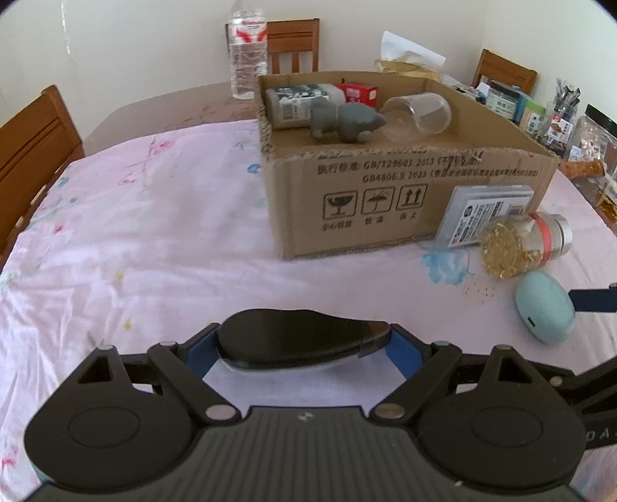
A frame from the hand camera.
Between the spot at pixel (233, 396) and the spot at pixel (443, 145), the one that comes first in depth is the spot at pixel (233, 396).
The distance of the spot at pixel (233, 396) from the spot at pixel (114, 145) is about 41 centimetres.
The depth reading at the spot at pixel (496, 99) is 43 centimetres.
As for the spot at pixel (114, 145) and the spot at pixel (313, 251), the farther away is the spot at pixel (114, 145).
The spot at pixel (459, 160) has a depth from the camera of 15 centimetres.
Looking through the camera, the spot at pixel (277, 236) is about 18 centimetres away.
